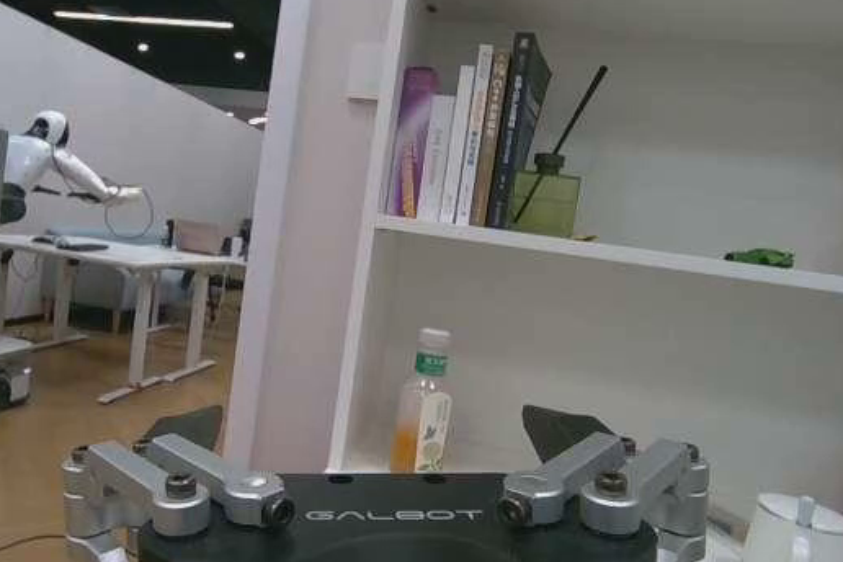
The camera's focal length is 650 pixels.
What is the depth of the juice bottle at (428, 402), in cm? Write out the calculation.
True size ≈ 6.3 cm
Edge pixels: (401, 398), (449, 406)
Size in the image = √((449 - 401)² + (406 - 398)²) = 49 px
Depth = focal length · true size / size in the image = 650 · 6.3 / 49 = 83.6 cm
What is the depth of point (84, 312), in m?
4.791
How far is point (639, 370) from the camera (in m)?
0.985
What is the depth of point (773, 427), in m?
0.944
